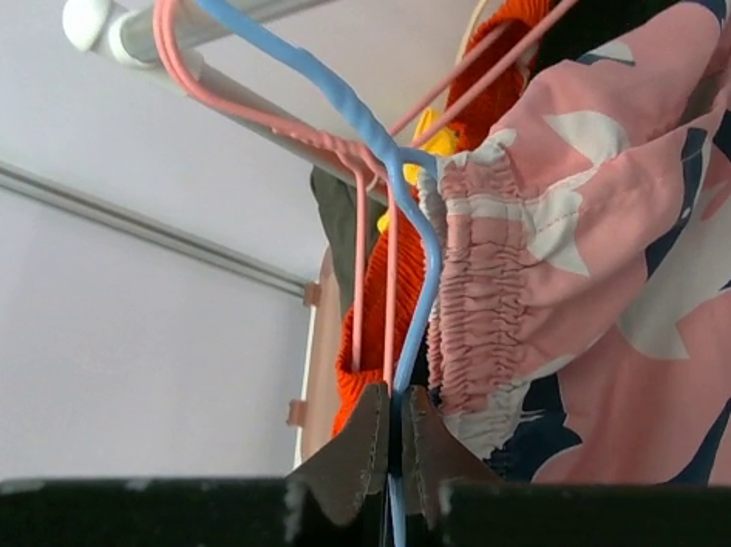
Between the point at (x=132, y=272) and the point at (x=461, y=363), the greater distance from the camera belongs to the point at (x=132, y=272).
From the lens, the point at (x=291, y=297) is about 111 centimetres away.
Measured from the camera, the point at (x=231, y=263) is 104 centimetres away.
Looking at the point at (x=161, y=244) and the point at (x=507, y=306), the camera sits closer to the point at (x=507, y=306).
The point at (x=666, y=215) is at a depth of 16 centimetres.
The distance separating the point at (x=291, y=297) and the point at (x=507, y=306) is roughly 97 centimetres.
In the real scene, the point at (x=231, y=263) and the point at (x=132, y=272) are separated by 16 centimetres, point to point.
